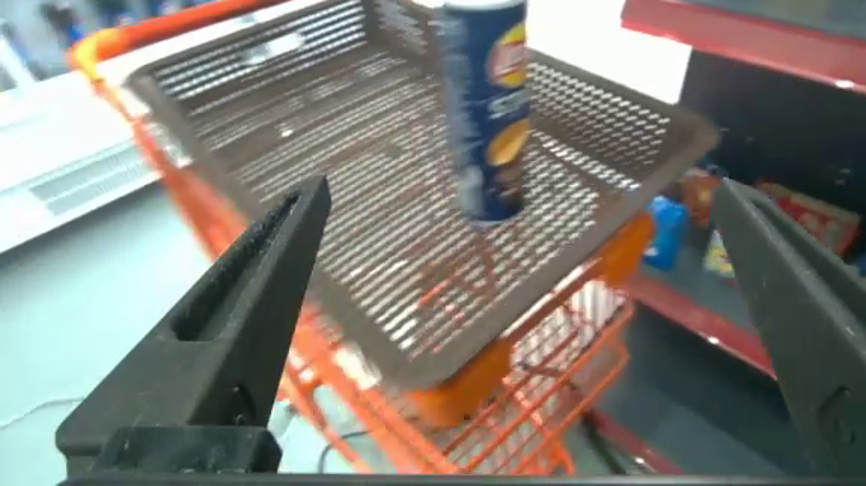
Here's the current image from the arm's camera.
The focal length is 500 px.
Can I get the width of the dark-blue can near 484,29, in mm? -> 65
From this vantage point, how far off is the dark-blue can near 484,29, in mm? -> 327
